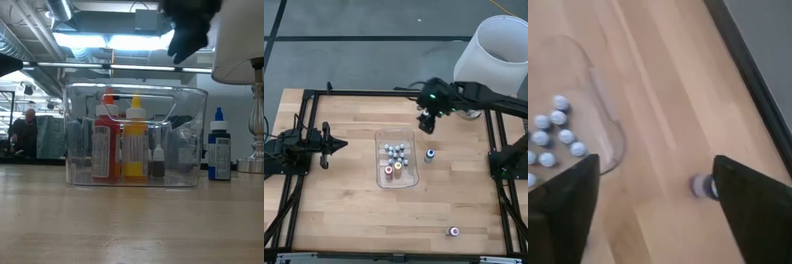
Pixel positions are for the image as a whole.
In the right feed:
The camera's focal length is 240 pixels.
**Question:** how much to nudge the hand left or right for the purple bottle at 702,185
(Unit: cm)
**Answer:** right by 8.2

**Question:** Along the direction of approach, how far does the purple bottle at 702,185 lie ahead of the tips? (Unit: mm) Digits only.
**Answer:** 179

